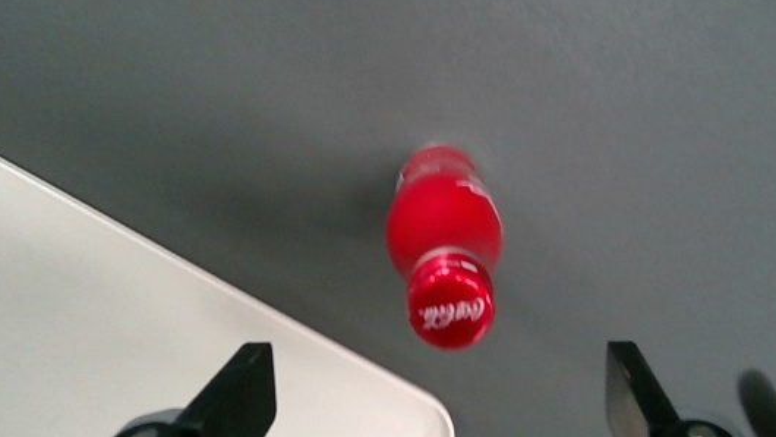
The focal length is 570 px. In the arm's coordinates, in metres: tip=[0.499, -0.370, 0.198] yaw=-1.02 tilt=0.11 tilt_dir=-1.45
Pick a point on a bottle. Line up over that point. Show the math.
Bottle: at (445, 244)
Going straight down, the gripper lands at: (432, 325)
Error right in the picture ≈ 0.007 m
Error up in the picture ≈ 0.017 m
Picture right, in the arm's axes = (cos(yaw), sin(yaw)) = (cos(-1.02), sin(-1.02)) = (0.523, -0.852)
Picture up, in the arm's axes = (-sin(yaw), cos(yaw)) = (0.852, 0.523)
Move = error right · picture right + error up · picture up = 0.007 · (0.523, -0.852) + 0.017 · (0.852, 0.523) = (0.018, 0.003) m
Target = tip + move = (0.499, -0.370) + (0.018, 0.003) = (0.517, -0.367) m
Length of the move = √(0.018² + 0.003²) = 0.018 m
Lined up to begin with (within 0.02 m)? 0.018 < 0.02, so yes
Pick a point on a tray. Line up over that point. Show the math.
Tray: at (319, 415)
Going straight down, the gripper lands at: (432, 325)
Error right in the picture ≈ -0.070 m
Error up in the picture ≈ -0.143 m
Picture right, in the arm's axes = (cos(yaw), sin(yaw)) = (cos(-1.02), sin(-1.02)) = (0.523, -0.852)
Picture up, in the arm's axes = (-sin(yaw), cos(yaw)) = (0.852, 0.523)
Move = error right · picture right + error up · picture up = -0.070 · (0.523, -0.852) + (-0.143) · (0.852, 0.523) = (-0.158, -0.015) m
Target = tip + move = (0.499, -0.370) + (-0.158, -0.015) = (0.341, -0.385) m
Length of the move = √((-0.158)² + (-0.015)²) = 0.159 m
Lined up to begin with (within 0.02 m)? 0.159 ≥ 0.02, so no
